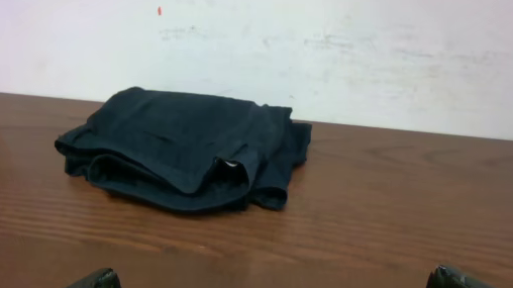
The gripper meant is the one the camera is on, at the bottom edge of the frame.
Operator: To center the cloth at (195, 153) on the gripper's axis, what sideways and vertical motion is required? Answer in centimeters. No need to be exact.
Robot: left: 10, then down: 9
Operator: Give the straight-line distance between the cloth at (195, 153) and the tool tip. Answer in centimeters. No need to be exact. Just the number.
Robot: 33
